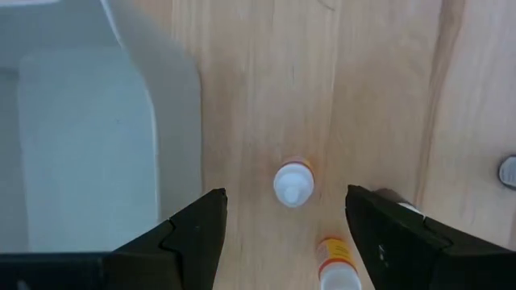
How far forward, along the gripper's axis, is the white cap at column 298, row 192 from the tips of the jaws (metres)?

0.007

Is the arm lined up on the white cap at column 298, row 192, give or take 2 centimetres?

Yes

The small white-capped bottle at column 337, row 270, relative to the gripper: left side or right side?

right

